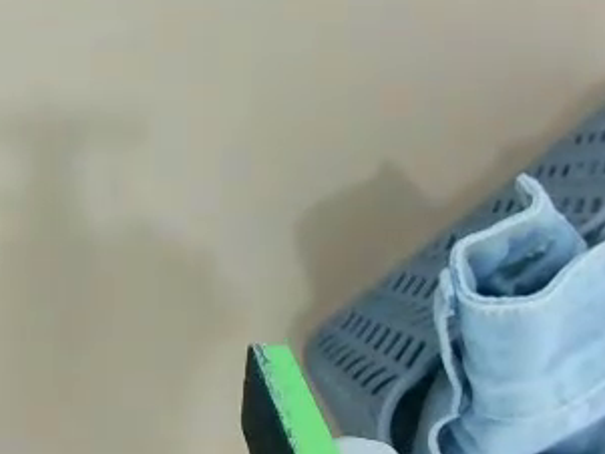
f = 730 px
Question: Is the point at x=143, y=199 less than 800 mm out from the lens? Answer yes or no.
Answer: Yes

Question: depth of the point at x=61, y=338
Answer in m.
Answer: 0.346 m

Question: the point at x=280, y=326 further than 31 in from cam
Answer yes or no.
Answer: No

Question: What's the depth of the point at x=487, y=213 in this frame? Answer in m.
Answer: 0.387 m

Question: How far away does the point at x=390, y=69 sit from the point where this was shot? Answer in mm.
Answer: 391 mm

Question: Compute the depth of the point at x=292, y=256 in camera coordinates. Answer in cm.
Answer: 38.0 cm

